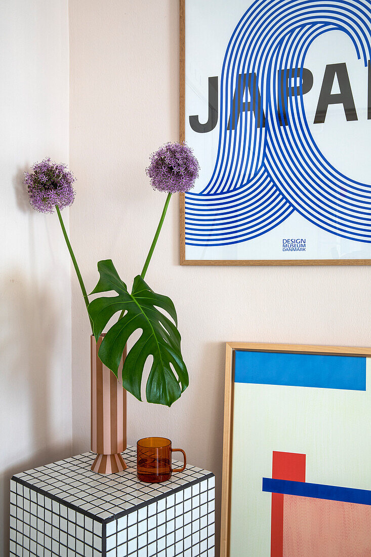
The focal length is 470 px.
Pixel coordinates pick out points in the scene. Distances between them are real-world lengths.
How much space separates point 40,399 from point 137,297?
0.52 meters

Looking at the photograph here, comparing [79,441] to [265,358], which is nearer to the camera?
[265,358]

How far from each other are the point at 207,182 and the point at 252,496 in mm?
851

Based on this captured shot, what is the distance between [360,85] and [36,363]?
115 centimetres

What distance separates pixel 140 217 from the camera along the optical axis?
144 cm

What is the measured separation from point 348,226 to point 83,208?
81 centimetres

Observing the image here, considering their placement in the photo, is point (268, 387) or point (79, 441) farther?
point (79, 441)

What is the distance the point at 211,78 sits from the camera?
134 cm

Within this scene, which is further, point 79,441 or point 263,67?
point 79,441

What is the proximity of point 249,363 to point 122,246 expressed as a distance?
530 millimetres

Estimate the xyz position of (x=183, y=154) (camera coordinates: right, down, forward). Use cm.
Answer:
(0, -30, 117)

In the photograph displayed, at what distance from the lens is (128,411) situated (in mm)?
1463

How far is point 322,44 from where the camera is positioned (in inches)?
48.3

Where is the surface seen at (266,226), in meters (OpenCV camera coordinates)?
(0.22, -0.14, 1.29)

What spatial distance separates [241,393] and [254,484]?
0.76 ft

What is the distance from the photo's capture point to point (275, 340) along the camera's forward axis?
4.24ft

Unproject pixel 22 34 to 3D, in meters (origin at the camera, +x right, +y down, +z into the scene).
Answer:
(-0.45, -0.68, 1.32)

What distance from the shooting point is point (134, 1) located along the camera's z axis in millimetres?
1441

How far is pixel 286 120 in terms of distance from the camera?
1262 mm

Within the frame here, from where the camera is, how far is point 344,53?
47.4 inches

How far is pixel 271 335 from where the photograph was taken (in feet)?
4.25
